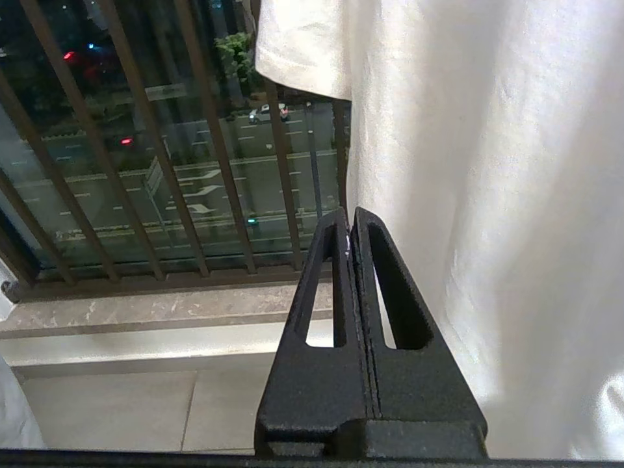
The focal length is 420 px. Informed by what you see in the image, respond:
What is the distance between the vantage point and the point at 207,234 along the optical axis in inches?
45.92

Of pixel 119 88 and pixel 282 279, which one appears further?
pixel 282 279

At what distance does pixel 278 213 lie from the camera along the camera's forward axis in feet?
3.663

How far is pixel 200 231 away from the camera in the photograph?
3.796 ft

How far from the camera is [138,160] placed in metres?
0.983

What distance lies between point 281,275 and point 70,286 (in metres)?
0.661

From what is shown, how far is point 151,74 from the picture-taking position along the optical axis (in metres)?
0.840

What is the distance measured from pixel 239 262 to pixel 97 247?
1.300 feet

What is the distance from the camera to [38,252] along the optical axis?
1.251m

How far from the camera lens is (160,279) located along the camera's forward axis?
4.167 feet

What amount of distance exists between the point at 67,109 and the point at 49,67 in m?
0.090

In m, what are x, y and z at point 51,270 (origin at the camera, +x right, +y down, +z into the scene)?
(-0.807, 0.114, 1.293)

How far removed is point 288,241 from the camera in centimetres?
119.2

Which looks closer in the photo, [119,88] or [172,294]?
[119,88]

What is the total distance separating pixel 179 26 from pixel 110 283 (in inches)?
32.61

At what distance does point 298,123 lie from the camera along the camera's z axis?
0.922 metres

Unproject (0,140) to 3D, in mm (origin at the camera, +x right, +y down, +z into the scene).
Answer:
(-708, -213, 950)

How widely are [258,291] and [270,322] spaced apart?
0.102 m

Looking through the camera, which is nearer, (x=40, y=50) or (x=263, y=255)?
(x=40, y=50)

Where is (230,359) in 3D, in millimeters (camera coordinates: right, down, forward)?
(-232, 354, 1189)

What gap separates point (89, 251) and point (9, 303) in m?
0.336
